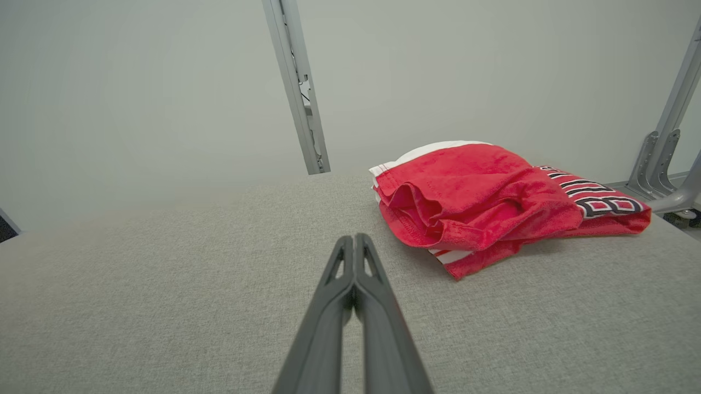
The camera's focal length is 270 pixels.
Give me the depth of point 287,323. Its depth is about 214 mm.
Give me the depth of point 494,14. Its depth is about 529 mm.
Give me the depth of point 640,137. Its depth is about 706 mm.
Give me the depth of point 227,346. Its depth is about 207 mm.
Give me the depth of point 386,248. Its depth is about 263 mm.
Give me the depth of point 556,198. Its depth is about 221 mm.
